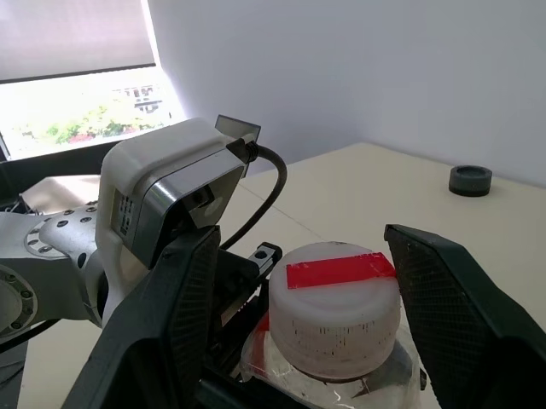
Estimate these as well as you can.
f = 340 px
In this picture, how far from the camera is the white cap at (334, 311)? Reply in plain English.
Along the camera's viewing axis, the white cap at (334, 311) is 8.6 cm out.
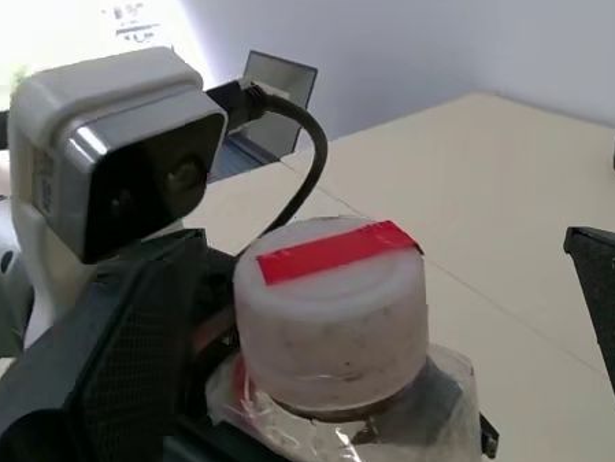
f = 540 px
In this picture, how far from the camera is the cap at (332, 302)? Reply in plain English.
Along the camera's viewing axis, the cap at (332, 302) is 9.4 cm out.
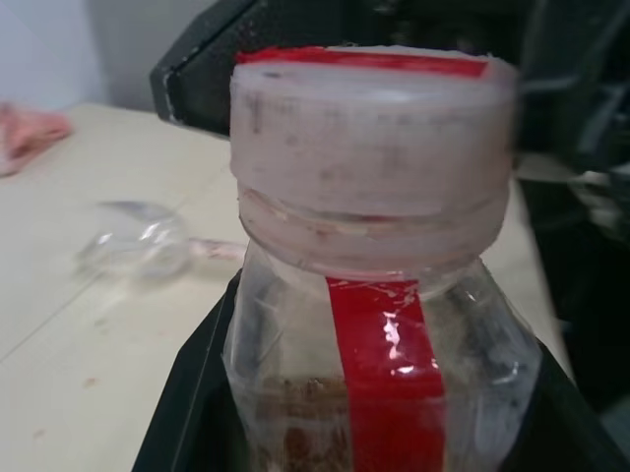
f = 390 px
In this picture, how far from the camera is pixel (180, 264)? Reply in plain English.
Along the camera's viewing axis, pixel (180, 264) is 33.0 cm out.
